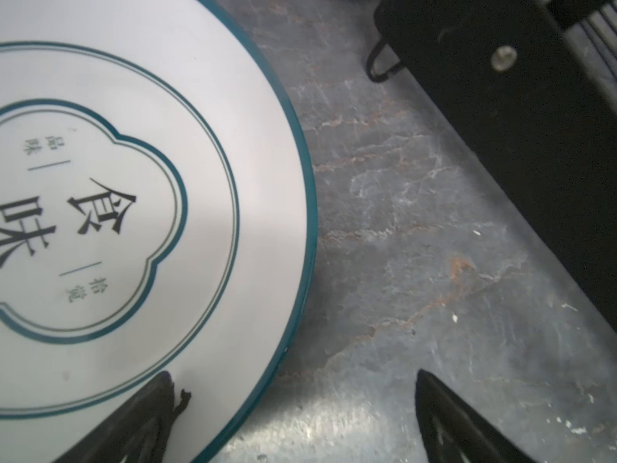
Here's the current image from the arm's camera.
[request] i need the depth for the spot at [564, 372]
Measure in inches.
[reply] 7.1 inches.
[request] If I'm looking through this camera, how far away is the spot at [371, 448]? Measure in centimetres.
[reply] 13.0 centimetres.
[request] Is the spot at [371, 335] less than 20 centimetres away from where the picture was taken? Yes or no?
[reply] Yes.
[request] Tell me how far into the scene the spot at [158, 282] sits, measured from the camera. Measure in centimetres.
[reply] 10.4 centimetres.
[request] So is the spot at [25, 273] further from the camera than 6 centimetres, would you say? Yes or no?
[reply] Yes.
